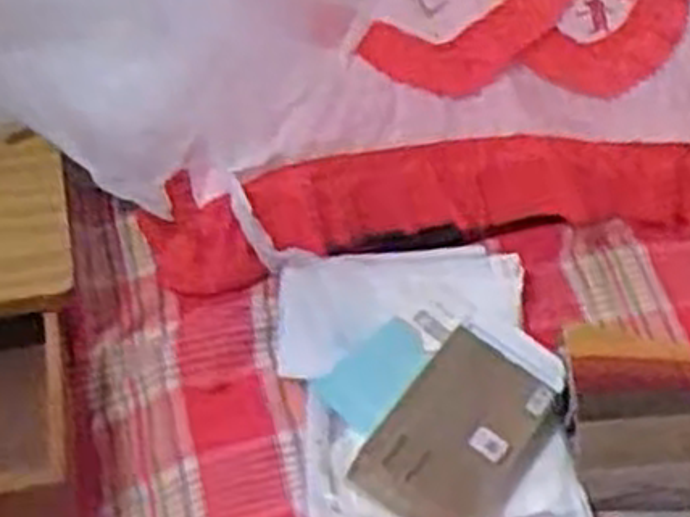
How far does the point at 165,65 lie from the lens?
1155 millimetres

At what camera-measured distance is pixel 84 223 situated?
115.8 cm

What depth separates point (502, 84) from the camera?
1129 millimetres

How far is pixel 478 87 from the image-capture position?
1129 millimetres

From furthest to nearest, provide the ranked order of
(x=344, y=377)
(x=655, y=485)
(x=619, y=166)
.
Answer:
(x=619, y=166)
(x=344, y=377)
(x=655, y=485)

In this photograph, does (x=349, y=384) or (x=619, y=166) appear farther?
(x=619, y=166)

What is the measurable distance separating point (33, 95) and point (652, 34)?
22.63 inches

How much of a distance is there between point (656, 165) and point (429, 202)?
22.8 centimetres

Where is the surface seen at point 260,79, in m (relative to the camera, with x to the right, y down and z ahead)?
(-0.074, -0.158, 1.123)

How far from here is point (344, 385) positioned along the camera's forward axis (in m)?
1.044

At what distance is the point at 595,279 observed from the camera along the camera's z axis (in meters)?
1.197

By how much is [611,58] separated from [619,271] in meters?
0.201

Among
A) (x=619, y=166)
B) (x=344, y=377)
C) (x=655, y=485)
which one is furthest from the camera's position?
(x=619, y=166)

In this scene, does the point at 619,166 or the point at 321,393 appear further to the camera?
the point at 619,166

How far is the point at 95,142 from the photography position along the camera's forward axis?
3.583ft

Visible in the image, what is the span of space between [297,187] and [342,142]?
58 millimetres

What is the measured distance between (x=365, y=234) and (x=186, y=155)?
0.183 metres

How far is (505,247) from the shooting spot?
117.4 centimetres

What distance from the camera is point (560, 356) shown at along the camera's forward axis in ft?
3.408

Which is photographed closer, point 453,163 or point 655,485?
point 655,485

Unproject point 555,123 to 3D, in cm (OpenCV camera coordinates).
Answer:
(19.4, -12.5, 115.1)

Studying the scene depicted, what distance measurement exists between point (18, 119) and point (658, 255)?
23.50 inches

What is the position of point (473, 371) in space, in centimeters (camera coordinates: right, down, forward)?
(10.5, 9.2, 101.9)
